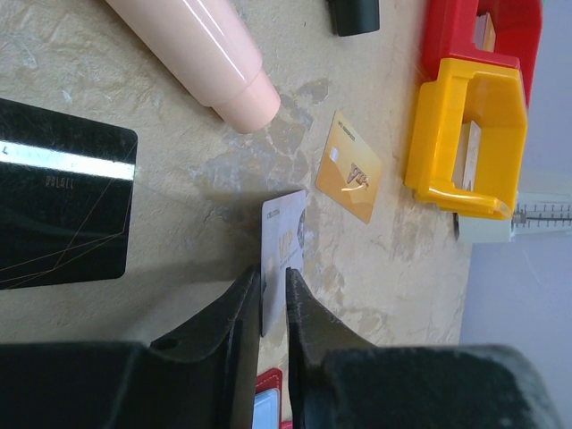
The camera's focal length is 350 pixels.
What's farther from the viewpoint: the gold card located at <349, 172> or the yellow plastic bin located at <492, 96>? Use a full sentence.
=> Checking the gold card located at <349, 172> against the yellow plastic bin located at <492, 96>, the farther from the camera turns out to be the yellow plastic bin.
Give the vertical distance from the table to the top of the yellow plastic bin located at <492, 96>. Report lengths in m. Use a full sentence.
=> The top of the yellow plastic bin located at <492, 96> is 0.078 m above the table.
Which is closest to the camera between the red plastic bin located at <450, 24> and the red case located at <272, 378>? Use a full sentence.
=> Comparing the red plastic bin located at <450, 24> with the red case located at <272, 378>, the nearer to the camera is the red case.
